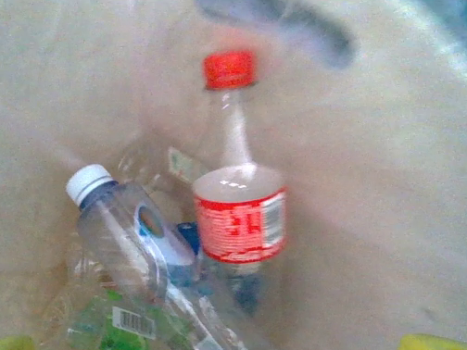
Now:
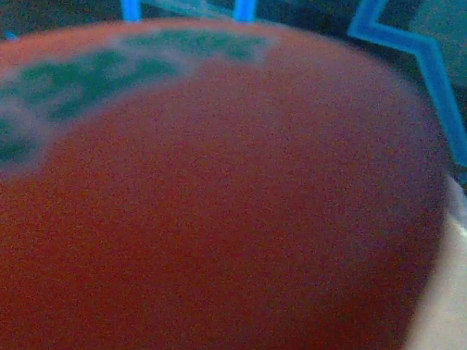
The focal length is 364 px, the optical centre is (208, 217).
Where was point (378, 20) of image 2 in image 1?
out of view
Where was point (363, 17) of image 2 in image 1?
out of view
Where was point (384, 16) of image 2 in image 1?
out of view
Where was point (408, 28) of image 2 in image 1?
out of view
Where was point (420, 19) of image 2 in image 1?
out of view
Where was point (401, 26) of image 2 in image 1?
out of view
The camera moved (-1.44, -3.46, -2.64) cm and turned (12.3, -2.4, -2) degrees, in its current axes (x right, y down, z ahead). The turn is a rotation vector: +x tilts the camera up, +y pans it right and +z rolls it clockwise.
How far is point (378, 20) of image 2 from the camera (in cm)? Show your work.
Match in image 1: out of view, so can't triangulate
Depth: about 29.8 cm
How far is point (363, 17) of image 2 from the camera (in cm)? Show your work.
Match in image 1: out of view, so can't triangulate
Depth: about 29.9 cm
